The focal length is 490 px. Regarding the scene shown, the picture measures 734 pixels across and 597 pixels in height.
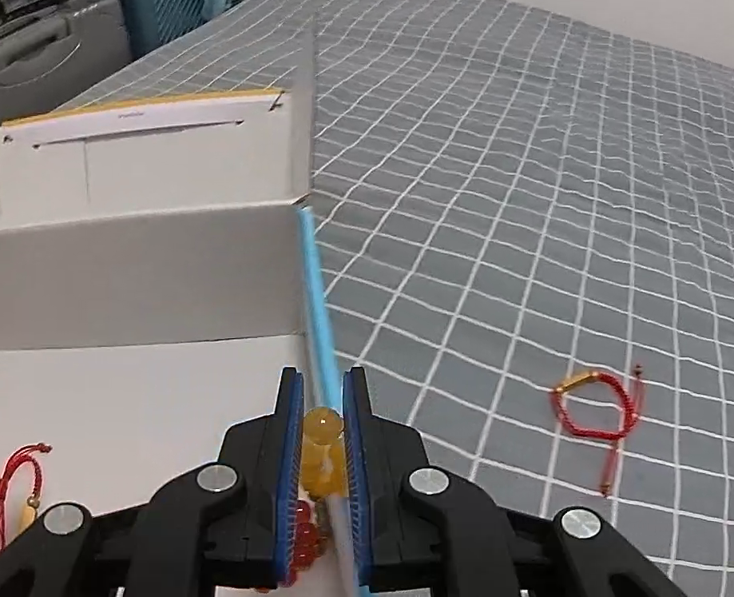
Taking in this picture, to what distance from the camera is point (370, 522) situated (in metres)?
0.072

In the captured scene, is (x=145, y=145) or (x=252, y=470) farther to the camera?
(x=145, y=145)

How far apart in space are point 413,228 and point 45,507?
1.284ft

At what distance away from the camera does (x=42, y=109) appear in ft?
2.246

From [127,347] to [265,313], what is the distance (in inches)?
4.44

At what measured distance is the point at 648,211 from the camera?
520 mm

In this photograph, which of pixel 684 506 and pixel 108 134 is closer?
pixel 684 506

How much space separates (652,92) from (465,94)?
1.249 ft

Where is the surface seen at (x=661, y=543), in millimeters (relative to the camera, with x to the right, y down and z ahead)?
(194, 162, 250)

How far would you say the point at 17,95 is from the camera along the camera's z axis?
62.4 centimetres

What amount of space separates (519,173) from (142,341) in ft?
1.481

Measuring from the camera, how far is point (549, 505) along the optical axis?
27.6 cm

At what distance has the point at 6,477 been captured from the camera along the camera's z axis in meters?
0.252

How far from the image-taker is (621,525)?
262 millimetres

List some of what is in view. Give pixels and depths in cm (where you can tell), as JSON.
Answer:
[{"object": "checked bedspread", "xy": [593, 189], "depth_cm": 54.5}, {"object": "red cord bracelet", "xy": [16, 495]}, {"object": "amber bead bracelet", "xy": [321, 449]}, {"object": "gold tube", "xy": [578, 381], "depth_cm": 34.0}]

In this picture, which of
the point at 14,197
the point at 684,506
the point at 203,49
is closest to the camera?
the point at 684,506

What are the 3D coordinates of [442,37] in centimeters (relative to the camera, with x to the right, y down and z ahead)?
(15.0, -48.9, 83.3)

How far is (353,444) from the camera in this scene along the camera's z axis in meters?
0.093
